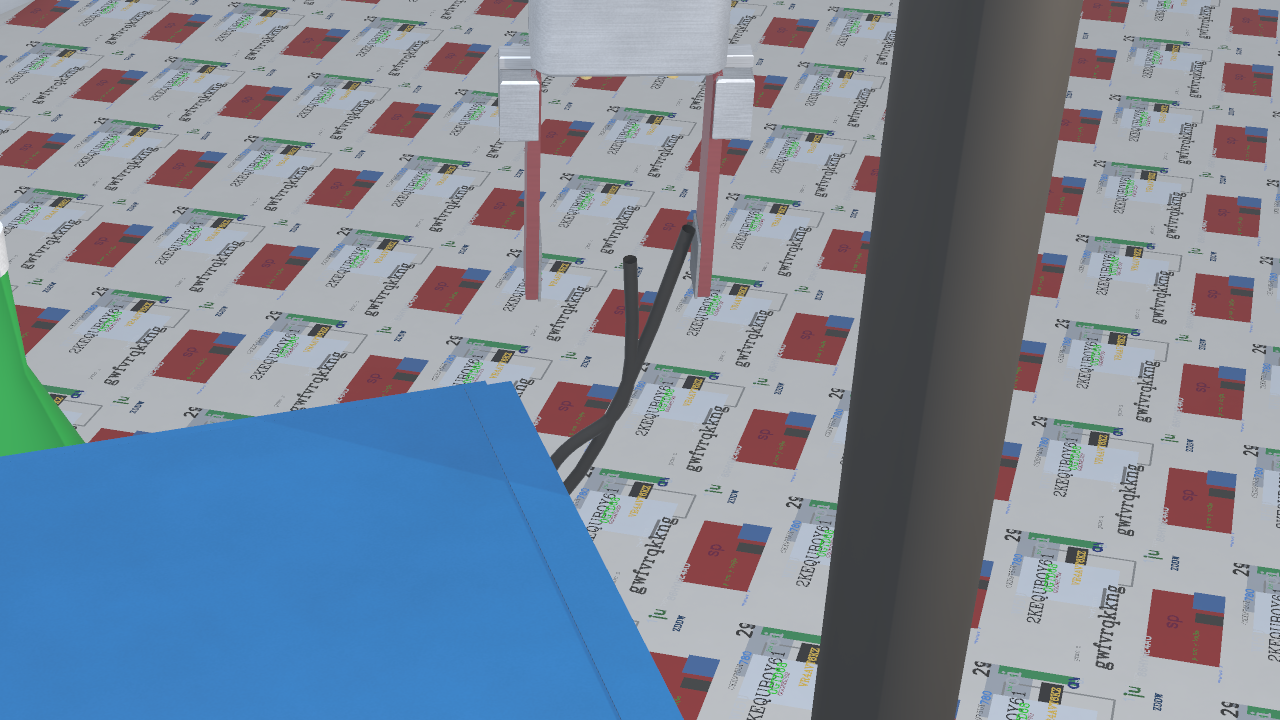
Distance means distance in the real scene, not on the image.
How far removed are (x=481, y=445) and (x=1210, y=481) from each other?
240.0 centimetres

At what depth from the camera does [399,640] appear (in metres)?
0.637

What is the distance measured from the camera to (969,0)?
1.793 feet

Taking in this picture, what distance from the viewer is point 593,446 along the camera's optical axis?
1044 millimetres

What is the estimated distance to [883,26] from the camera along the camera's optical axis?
14.192ft

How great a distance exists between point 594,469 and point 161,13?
1804 millimetres

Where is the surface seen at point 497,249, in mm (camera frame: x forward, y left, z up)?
(3547, 220, 170)

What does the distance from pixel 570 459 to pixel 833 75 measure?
1342 millimetres

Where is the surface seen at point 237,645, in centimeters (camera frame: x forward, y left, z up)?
(63.5, 11.1, -7.9)

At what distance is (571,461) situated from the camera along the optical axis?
9.934 ft

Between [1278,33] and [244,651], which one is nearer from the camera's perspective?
[244,651]

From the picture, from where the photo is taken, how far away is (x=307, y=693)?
0.617 m

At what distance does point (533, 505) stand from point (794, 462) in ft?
7.695

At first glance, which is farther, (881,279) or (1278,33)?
(1278,33)

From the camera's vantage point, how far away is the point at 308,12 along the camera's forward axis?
4388 mm

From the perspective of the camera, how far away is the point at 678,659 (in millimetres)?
2664

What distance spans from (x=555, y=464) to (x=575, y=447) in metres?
0.014

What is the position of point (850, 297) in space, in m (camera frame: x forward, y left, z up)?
(3.414, -0.312, 0.093)

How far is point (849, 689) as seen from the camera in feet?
2.283

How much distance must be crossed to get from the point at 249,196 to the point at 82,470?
9.986ft

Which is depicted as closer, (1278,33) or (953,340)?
(953,340)
